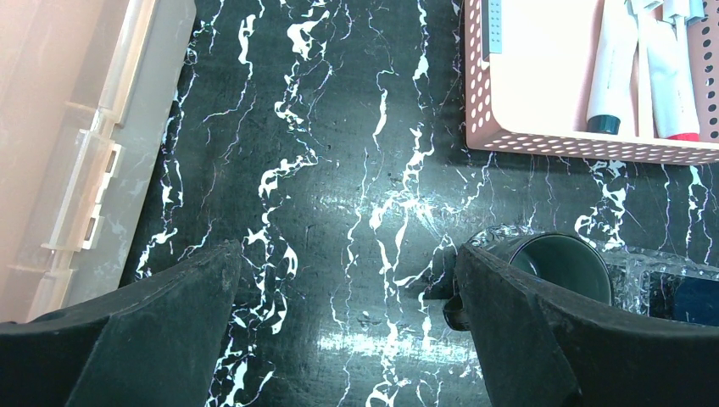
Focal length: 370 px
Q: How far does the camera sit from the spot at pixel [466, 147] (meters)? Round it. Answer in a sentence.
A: The camera is separated from the spot at pixel [466, 147] by 0.37 m.
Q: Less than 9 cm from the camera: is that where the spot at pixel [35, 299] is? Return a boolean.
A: false
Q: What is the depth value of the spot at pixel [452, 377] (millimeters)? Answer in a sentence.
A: From the lens, the spot at pixel [452, 377] is about 341 mm away.
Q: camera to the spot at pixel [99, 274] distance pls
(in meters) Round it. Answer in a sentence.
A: The estimated depth of the spot at pixel [99, 274] from the camera is 0.26 m.
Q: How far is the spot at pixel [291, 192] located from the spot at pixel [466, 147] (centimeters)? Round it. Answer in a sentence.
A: The real-world distance between the spot at pixel [291, 192] and the spot at pixel [466, 147] is approximately 18 cm.
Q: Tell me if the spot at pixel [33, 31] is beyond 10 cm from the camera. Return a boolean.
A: true
